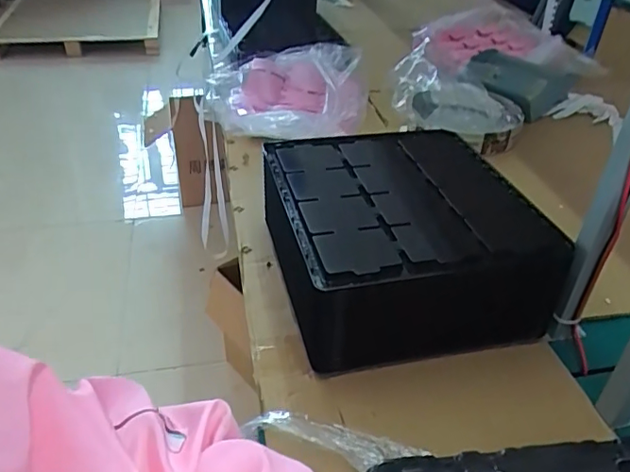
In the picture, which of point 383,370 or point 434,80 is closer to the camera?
point 383,370

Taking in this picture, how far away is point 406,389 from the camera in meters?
0.704

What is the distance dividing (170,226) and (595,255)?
1.895m

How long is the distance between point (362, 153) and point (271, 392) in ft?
1.376

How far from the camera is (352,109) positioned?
133.8 centimetres

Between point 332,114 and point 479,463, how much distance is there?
1058 mm

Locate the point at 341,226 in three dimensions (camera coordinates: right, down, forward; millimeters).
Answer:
(35, -13, 715)

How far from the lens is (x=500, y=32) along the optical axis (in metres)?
1.964

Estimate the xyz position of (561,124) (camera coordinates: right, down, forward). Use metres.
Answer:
(0.633, -0.287, 1.398)

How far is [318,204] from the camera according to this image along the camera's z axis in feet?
2.493

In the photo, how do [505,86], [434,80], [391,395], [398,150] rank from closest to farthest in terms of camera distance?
[391,395] < [398,150] < [434,80] < [505,86]

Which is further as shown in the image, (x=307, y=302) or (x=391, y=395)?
(x=391, y=395)

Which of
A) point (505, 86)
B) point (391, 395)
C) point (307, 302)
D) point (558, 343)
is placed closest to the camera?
point (307, 302)

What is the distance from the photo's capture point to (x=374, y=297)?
24.77 inches

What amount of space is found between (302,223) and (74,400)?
54.4 centimetres

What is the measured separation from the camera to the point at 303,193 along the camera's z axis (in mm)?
777

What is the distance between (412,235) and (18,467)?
58.2 cm

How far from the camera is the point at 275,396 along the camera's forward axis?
679 millimetres

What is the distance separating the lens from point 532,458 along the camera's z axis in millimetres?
333

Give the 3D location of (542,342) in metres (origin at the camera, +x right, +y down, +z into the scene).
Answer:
(0.321, 0.150, 0.768)

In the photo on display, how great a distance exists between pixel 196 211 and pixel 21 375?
2133mm

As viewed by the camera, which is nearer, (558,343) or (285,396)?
(285,396)

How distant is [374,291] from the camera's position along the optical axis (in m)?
0.624
